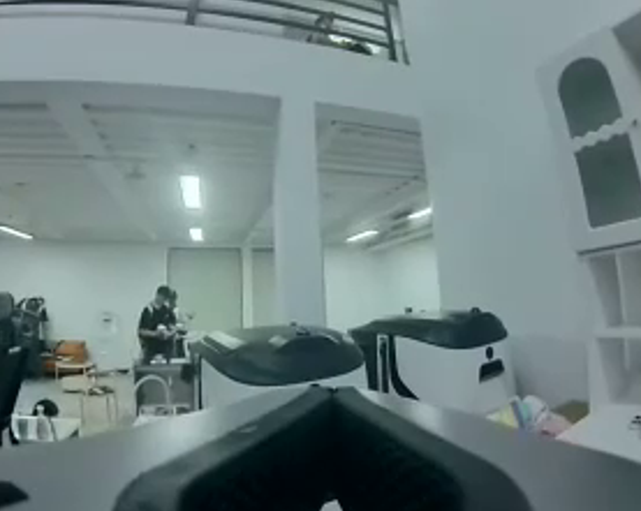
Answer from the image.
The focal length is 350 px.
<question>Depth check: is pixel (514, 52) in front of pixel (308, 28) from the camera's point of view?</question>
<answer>yes</answer>
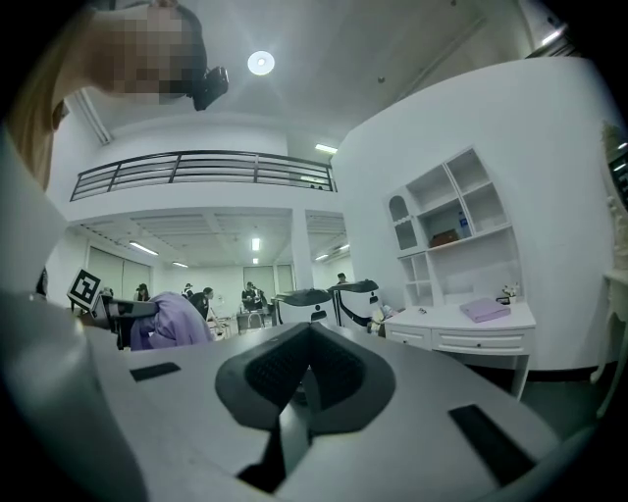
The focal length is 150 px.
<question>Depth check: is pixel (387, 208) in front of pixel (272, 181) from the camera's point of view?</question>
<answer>yes</answer>
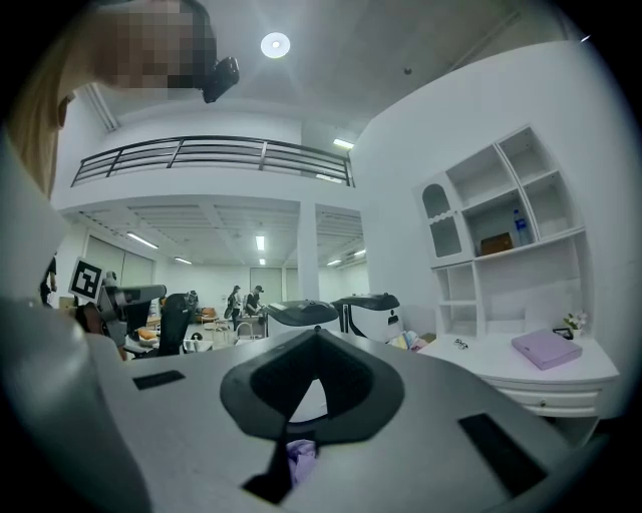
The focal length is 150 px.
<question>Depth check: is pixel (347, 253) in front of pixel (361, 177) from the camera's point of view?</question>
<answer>no</answer>
